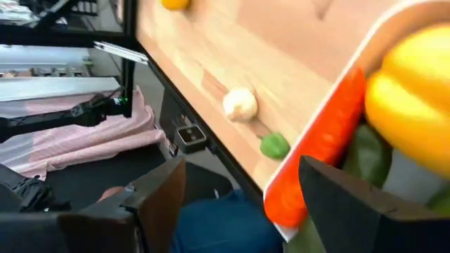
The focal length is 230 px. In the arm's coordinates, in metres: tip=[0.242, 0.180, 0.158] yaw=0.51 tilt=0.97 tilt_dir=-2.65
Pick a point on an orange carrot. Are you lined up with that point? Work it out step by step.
Orange carrot: at (320, 152)
Spot straight below the gripper: (338, 132)
Error right in the picture ≈ -0.008 m
Error up in the picture ≈ -0.017 m
Picture right, in the arm's axes = (cos(yaw), sin(yaw)) = (cos(0.51), sin(0.51)) = (0.873, 0.488)
Picture up, in the arm's axes = (-sin(yaw), cos(yaw)) = (-0.488, 0.873)
Move = error right * picture right + error up * picture up = -0.008 * (0.873, 0.488) + (-0.017) * (-0.488, 0.873) = (0.001, -0.019) m
Target = tip + move = (0.242, 0.180) + (0.001, -0.019) = (0.243, 0.161) m
Length of the move = sqrt(0.001^2 + (-0.019)^2) = 0.019 m
Lined up (within 0.02 m)? 0.019 < 0.02, so yes
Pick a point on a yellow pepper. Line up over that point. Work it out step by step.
Yellow pepper: at (412, 91)
Spot straight below the gripper: (338, 132)
Error right in the picture ≈ 0.035 m
Error up in the picture ≈ 0.033 m
Picture right, in the arm's axes = (cos(yaw), sin(yaw)) = (cos(0.51), sin(0.51)) = (0.873, 0.488)
Picture up, in the arm's axes = (-sin(yaw), cos(yaw)) = (-0.488, 0.873)
Move = error right * picture right + error up * picture up = 0.035 * (0.873, 0.488) + 0.033 * (-0.488, 0.873) = (0.014, 0.046) m
Target = tip + move = (0.242, 0.180) + (0.014, 0.046) = (0.256, 0.226) m
Length of the move = sqrt(0.014^2 + 0.046^2) = 0.048 m
Already lined up (within 0.02 m)? 0.048 >= 0.02, so no
